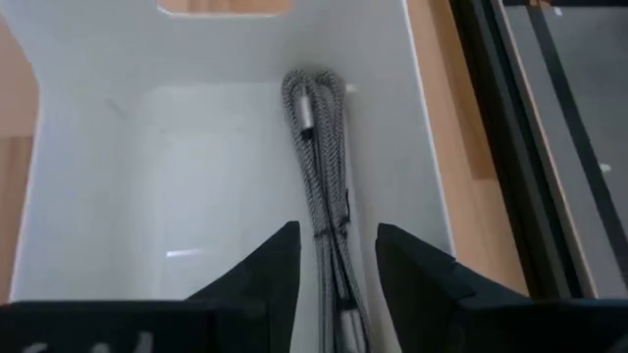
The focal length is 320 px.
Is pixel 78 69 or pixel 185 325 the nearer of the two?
pixel 185 325

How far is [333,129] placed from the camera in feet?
0.577

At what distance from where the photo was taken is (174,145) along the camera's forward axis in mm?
181

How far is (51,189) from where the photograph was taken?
4.84 inches

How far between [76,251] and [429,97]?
21.3 cm

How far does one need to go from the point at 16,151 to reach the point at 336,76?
0.607 ft

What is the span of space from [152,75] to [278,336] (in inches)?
6.64

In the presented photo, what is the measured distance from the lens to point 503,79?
204 millimetres

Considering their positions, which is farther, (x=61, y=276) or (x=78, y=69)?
(x=78, y=69)

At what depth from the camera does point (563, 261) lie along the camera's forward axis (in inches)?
6.71

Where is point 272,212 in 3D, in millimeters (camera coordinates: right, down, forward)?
(-23, 18, 175)

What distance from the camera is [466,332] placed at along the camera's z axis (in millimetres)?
56

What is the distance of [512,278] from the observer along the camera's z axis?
0.181 m

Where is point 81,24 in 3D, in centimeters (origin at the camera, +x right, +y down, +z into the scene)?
(-10.4, -7.0, 14.2)

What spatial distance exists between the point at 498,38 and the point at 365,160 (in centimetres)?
14.0

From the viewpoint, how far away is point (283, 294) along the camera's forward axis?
7.2 cm

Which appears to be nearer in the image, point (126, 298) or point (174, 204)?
point (126, 298)

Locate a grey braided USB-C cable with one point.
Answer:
(319, 147)
